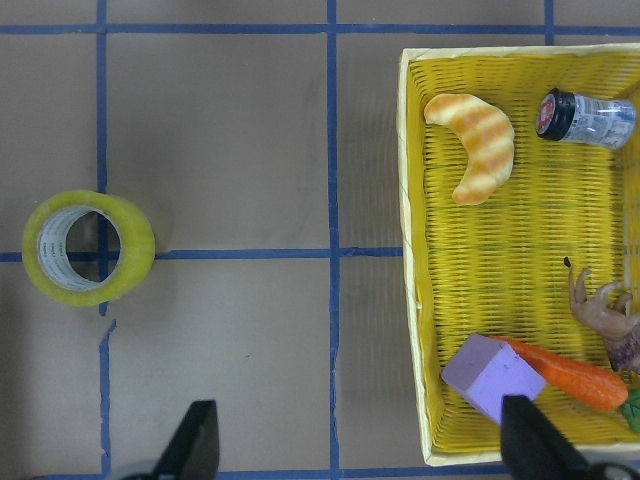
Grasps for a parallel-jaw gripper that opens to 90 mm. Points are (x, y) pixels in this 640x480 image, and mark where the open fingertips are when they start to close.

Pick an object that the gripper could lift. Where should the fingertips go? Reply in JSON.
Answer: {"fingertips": [[97, 271], [100, 312]]}

